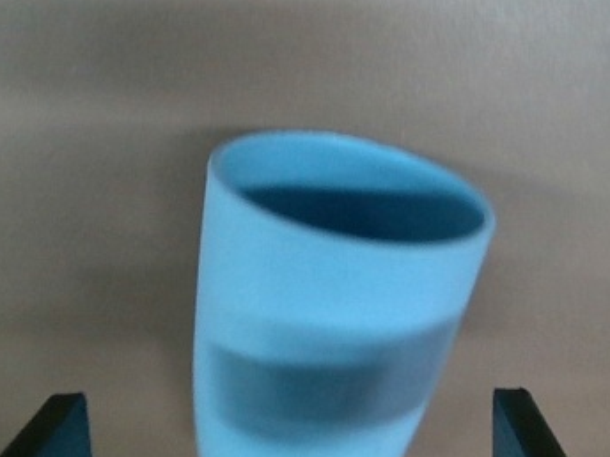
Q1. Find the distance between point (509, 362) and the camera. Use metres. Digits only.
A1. 0.230

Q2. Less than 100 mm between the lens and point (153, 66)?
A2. Nope

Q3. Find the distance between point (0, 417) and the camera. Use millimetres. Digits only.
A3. 247

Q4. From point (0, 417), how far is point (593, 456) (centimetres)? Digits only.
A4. 20.3

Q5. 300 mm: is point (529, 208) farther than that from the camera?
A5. Nope

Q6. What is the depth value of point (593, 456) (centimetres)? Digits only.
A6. 23.9

